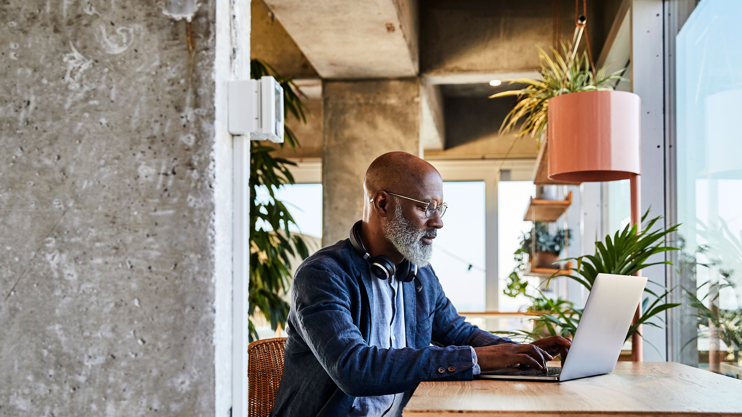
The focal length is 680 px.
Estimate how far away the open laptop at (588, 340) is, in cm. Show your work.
Edges: (478, 376), (645, 278)
True size ≈ 43.7 cm
Apparent size = √((645 − 478)² + (376 − 278)²) = 194 px
Depth = focal length × true size / apparent size = 680 × 43.7 / 194 = 153.2 cm
